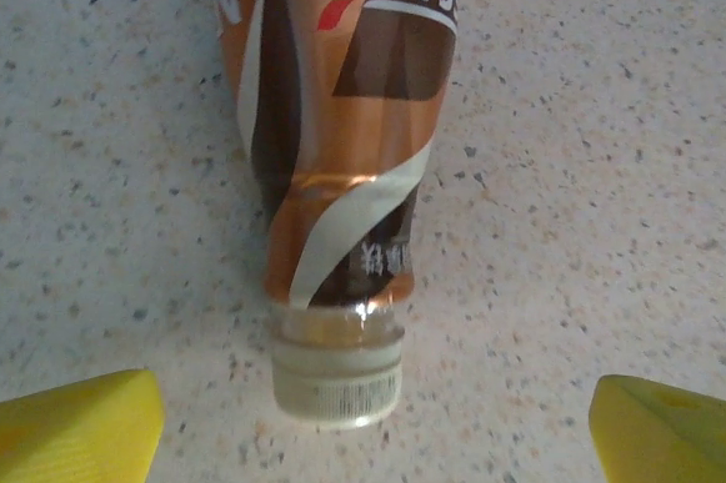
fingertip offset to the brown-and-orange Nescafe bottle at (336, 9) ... 8 millimeters to the left / 67 millimeters up / 34 millimeters forward.
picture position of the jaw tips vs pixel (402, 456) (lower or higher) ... Higher.
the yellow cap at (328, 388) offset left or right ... 11 millimeters to the left.
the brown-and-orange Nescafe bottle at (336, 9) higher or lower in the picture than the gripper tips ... Higher.
